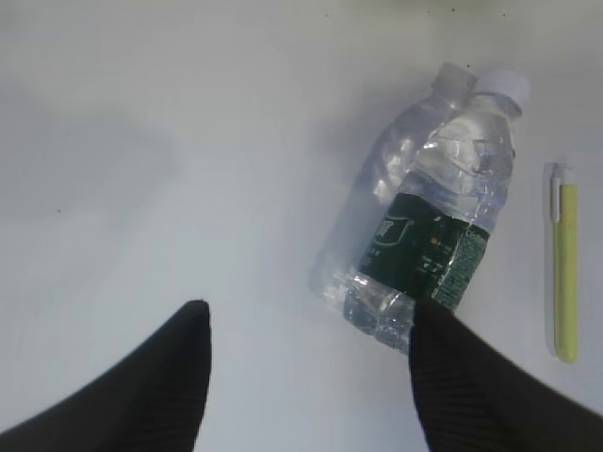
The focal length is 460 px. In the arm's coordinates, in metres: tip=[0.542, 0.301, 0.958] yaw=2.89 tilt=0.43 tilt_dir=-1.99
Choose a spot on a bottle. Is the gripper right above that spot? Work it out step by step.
Bottle: at (426, 250)
Spot straight below the gripper: (284, 273)
Gap right in the picture ~ 0.075 m
Gap up in the picture ~ 0.017 m
Picture right, in the arm's axes = (cos(yaw), sin(yaw)) = (cos(2.89), sin(2.89)) = (-0.969, 0.249)
Picture up, in the arm's axes = (-sin(yaw), cos(yaw)) = (-0.249, -0.969)
Move = gap right * picture right + gap up * picture up = 0.075 * (-0.969, 0.249) + 0.017 * (-0.249, -0.969) = (-0.077, 0.002) m
Goal = tip + move = (0.542, 0.301) + (-0.077, 0.002) = (0.465, 0.303) m
Distance to move = sqrt((-0.077)**2 + 0.002**2) = 0.077 m
Lined up (within 0.02 m)? 0.077 >= 0.02, so no
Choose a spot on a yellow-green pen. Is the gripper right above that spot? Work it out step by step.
Yellow-green pen: at (563, 190)
Spot straight below the gripper: (284, 273)
Gap right in the picture ~ 0.185 m
Gap up in the picture ~ 0.056 m
Picture right, in the arm's axes = (cos(yaw), sin(yaw)) = (cos(2.89), sin(2.89)) = (-0.969, 0.249)
Picture up, in the arm's axes = (-sin(yaw), cos(yaw)) = (-0.249, -0.969)
Move = gap right * picture right + gap up * picture up = 0.185 * (-0.969, 0.249) + 0.056 * (-0.249, -0.969) = (-0.193, -0.008) m
Goal = tip + move = (0.542, 0.301) + (-0.193, -0.008) = (0.349, 0.293) m
Distance to move = sqrt((-0.193)**2 + (-0.008)**2) = 0.193 m
Lined up (within 0.02 m)? 0.193 >= 0.02, so no
